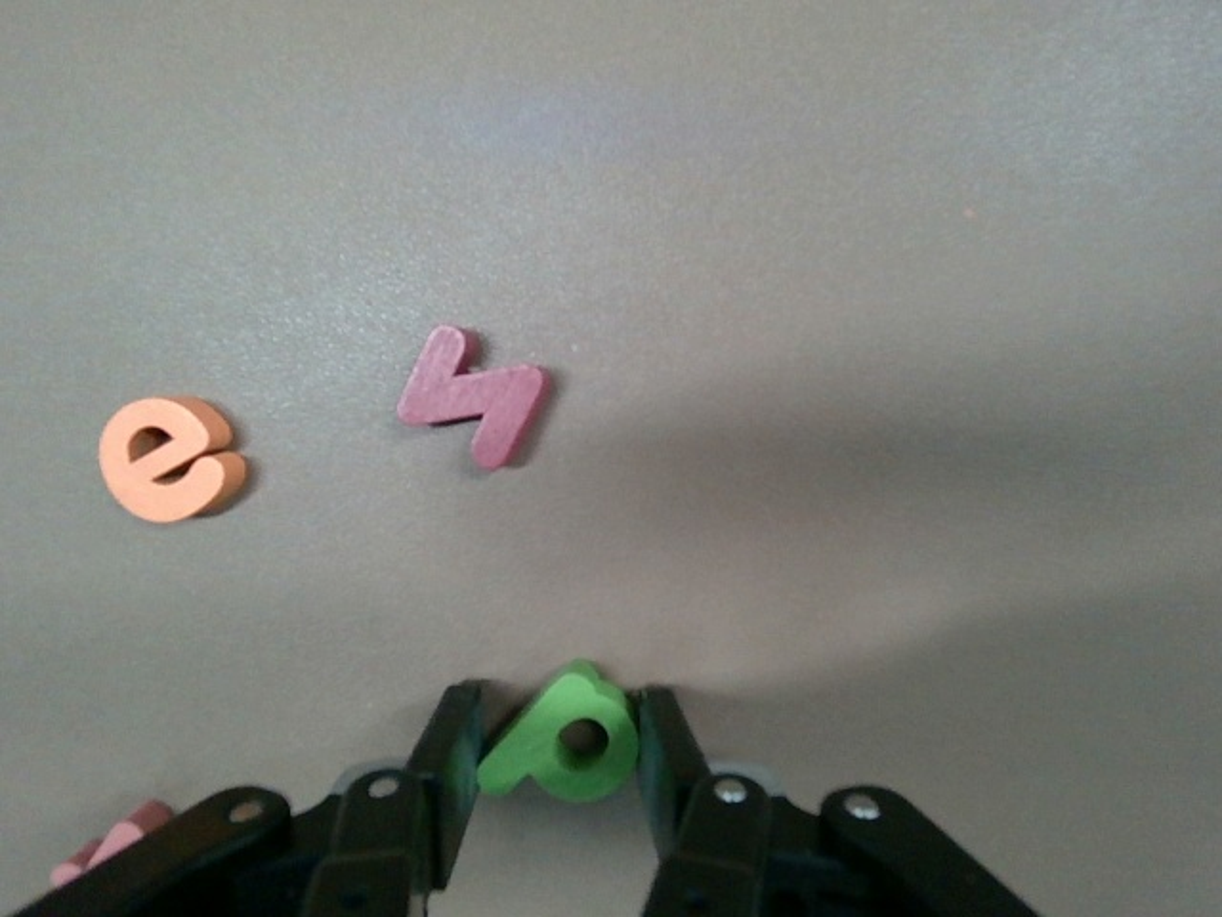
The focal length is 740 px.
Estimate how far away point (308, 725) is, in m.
0.16
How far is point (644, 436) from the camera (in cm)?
14.9
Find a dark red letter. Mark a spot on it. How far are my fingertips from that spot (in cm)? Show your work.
Where the fingertips would meet: pixel (567, 730), depth: about 16.4 cm
Dark red letter: pixel (476, 396), depth: about 14.3 cm
Forward = object depth - fingertip depth = 14.3 - 16.4 = -2.1 cm
Right of the fingertips: about -1.6 cm
Down from the fingertips: about -7.2 cm
Straight-line distance = sqrt(forward^2 + right^2 + down^2) = sqrt((-2.1)^2 + (-1.6)^2 + (-7.2)^2) = 7.7 cm
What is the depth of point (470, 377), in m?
0.14
